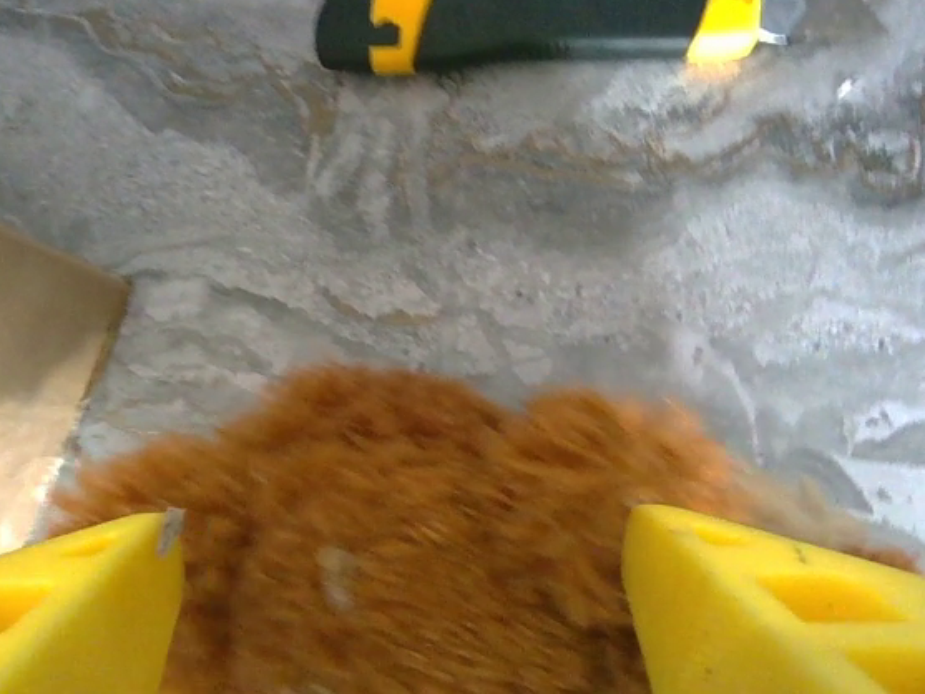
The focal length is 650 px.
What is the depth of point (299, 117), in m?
0.24
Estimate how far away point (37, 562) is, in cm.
7.5
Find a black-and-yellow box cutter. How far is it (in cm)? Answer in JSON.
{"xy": [411, 14], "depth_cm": 21.3}
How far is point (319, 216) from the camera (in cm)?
22.7
